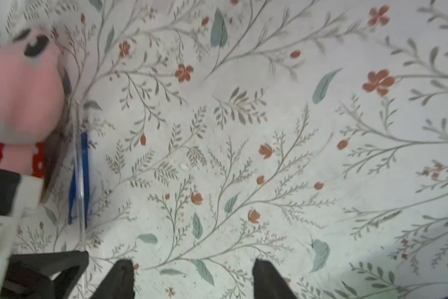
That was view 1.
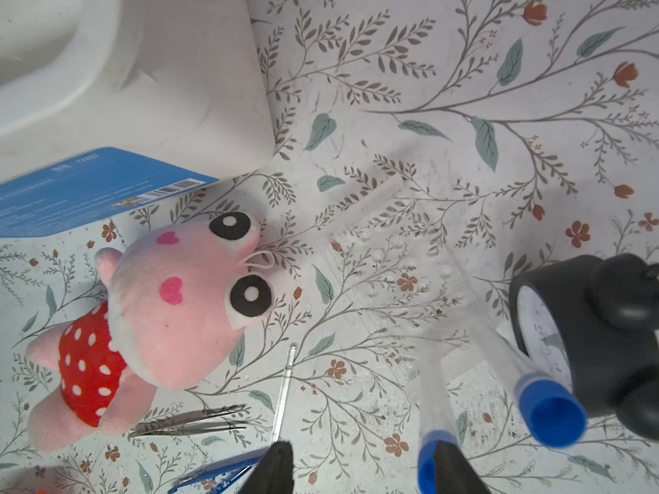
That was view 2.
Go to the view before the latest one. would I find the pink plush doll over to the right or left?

Left.

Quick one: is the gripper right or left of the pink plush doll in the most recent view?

Right.

